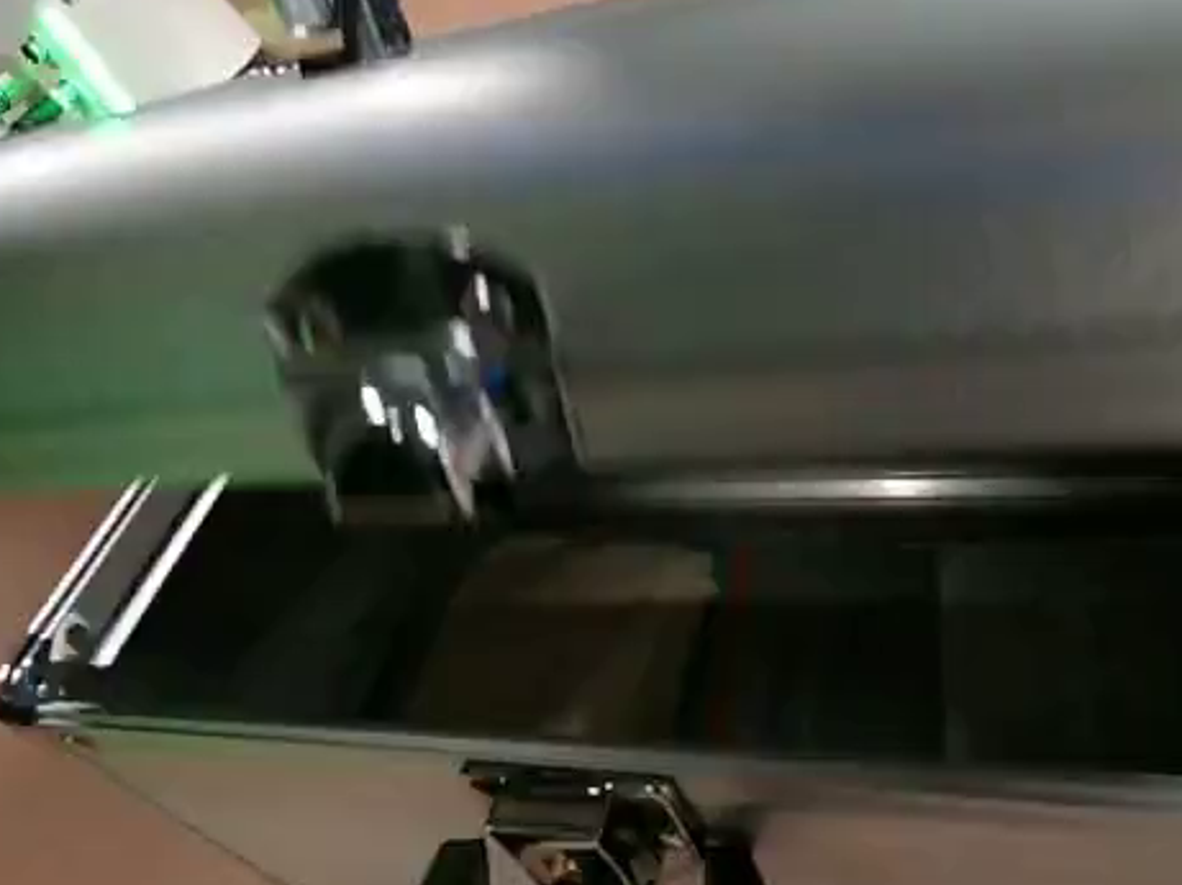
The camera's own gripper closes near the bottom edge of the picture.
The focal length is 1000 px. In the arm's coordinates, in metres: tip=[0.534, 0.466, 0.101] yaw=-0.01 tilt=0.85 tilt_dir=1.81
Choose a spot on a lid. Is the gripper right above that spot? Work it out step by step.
Lid: at (911, 250)
Going straight down, the gripper lands at: (602, 883)
Offset right in the image ≈ 0.060 m
Offset up in the image ≈ 0.028 m
Image right, in the arm's axes = (cos(yaw), sin(yaw)) = (cos(-0.01), sin(-0.01)) = (1.000, -0.010)
Image up, in the arm's axes = (-sin(yaw), cos(yaw)) = (0.010, 1.000)
Move = offset right × image right + offset up × image up = 0.060 × (1.000, -0.010) + 0.028 × (0.010, 1.000) = (0.060, 0.027) m
Goal = tip + move = (0.534, 0.466) + (0.060, 0.027) = (0.594, 0.493) m
Length of the move = √(0.060² + 0.027²) = 0.066 m
Lined up (within 0.02 m)? 0.066 ≥ 0.02, so no
